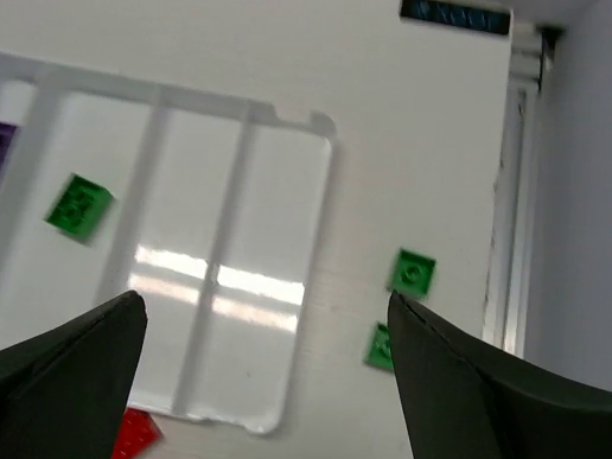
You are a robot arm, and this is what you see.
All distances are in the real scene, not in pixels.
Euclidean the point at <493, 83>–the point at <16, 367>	47.2 centimetres.
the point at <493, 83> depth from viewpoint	45.8 centimetres.
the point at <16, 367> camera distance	8.1 centimetres.
